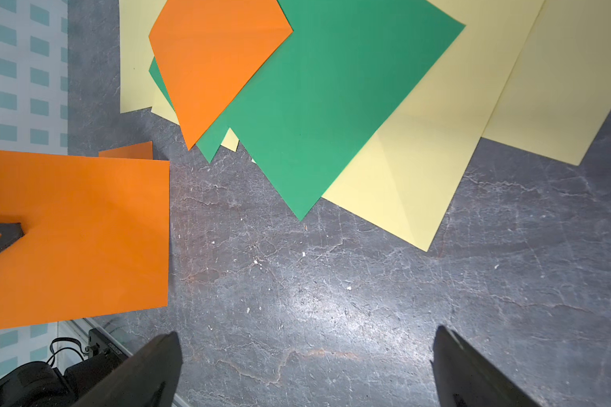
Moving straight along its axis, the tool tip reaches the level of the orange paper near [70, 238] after 21.7 centimetres.
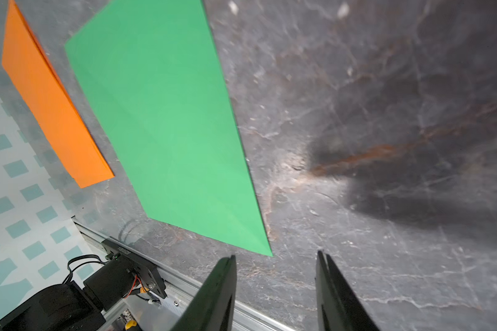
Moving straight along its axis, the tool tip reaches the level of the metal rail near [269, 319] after 5.7 centimetres.
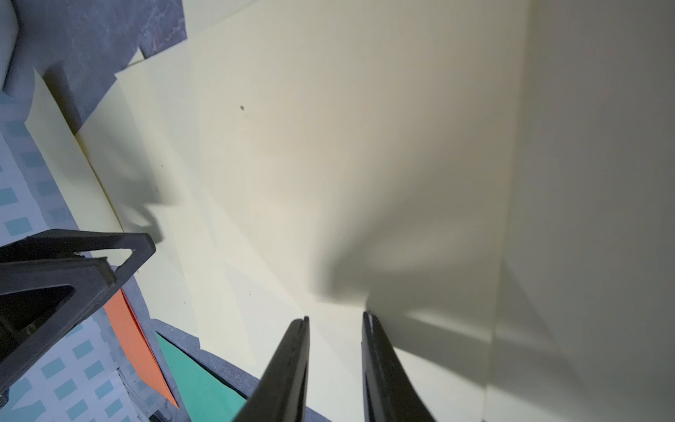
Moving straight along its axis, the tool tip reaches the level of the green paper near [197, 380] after 8.4 centimetres.
